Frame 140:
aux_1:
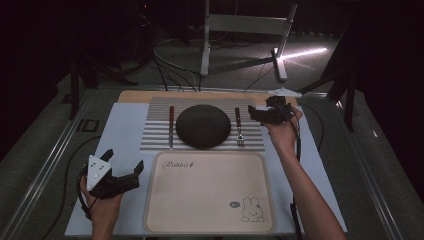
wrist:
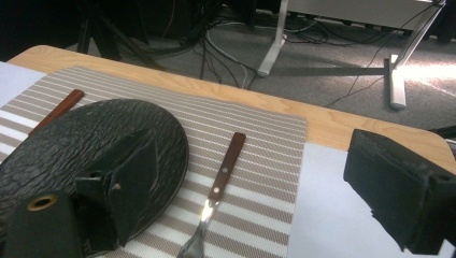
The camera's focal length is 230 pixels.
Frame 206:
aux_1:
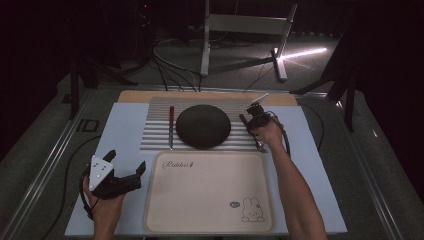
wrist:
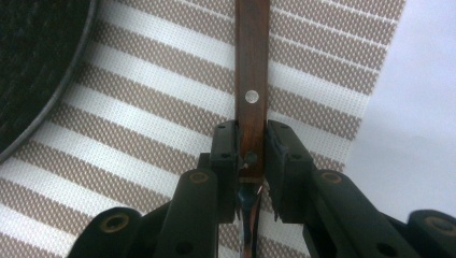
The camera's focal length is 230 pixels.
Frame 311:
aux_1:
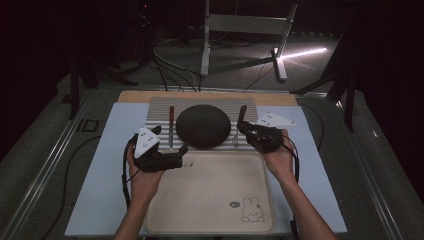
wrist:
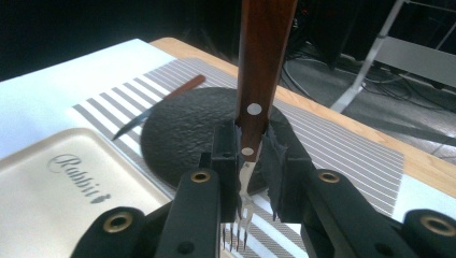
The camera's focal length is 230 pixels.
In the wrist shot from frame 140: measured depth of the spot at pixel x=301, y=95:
1.31 m
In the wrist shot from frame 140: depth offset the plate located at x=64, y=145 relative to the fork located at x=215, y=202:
0.04 m
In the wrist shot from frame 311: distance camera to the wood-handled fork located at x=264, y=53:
0.07 m
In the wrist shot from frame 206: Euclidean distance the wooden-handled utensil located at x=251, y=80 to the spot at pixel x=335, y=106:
0.05 m
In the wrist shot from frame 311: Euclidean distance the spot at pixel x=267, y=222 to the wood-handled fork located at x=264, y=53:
0.22 m
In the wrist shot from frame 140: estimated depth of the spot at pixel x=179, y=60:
1.54 m
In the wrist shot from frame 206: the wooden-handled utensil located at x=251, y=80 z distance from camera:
0.09 m
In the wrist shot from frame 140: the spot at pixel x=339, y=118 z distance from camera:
0.37 m
